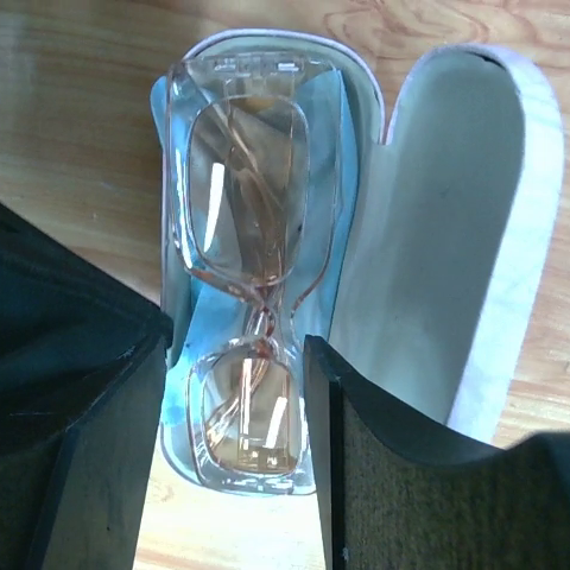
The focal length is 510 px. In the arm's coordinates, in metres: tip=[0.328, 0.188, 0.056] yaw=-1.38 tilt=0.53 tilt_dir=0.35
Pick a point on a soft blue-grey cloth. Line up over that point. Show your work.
Soft blue-grey cloth: pixel (217, 317)
Where the gripper would land: (235, 338)
Gap right in the picture ≈ -0.006 m
Gap up in the picture ≈ 0.006 m
Picture right, in the arm's axes = (cos(yaw), sin(yaw)) = (cos(-1.38), sin(-1.38)) = (0.190, -0.982)
Picture up, in the arm's axes = (-sin(yaw), cos(yaw)) = (0.982, 0.190)
Move = gap right · picture right + gap up · picture up = -0.006 · (0.190, -0.982) + 0.006 · (0.982, 0.190) = (0.005, 0.007) m
Target = tip + move = (0.328, 0.188) + (0.005, 0.007) = (0.333, 0.195) m
Length of the move = √(0.005² + 0.007²) = 0.009 m
Lined up already (within 0.02 m)? 0.009 < 0.02, so yes
